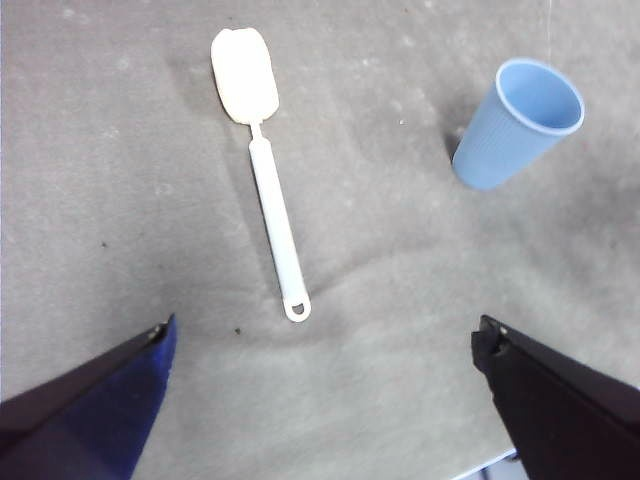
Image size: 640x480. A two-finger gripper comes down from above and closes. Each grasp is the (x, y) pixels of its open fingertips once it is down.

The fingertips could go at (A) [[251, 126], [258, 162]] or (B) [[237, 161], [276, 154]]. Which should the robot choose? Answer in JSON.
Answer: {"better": "B", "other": "too_narrow"}

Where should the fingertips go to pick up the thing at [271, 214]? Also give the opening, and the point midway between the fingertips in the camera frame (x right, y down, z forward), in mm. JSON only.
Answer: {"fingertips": [[232, 147], [275, 140]], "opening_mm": 41, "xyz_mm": [-68, -90, 422]}

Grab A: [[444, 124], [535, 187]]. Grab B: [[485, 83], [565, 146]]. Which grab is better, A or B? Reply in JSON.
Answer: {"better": "B", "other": "misses"}

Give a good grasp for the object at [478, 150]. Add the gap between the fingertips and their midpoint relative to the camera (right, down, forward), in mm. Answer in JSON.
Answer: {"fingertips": [[480, 86], [564, 147]], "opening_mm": 90, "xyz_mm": [171, -110, 403]}

